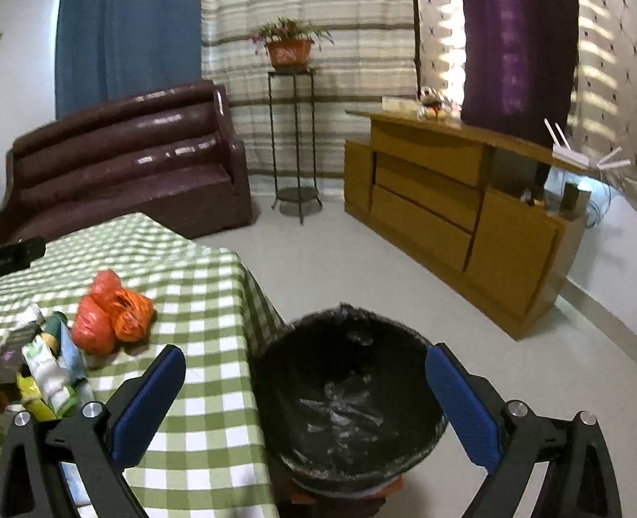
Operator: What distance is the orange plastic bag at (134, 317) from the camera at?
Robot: 220 mm
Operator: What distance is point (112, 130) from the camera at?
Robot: 1539 mm
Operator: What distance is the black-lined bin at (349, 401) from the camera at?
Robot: 366 mm
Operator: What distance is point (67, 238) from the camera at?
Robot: 506 mm
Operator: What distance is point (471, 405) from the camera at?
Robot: 75 mm
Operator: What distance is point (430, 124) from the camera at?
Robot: 1007 mm
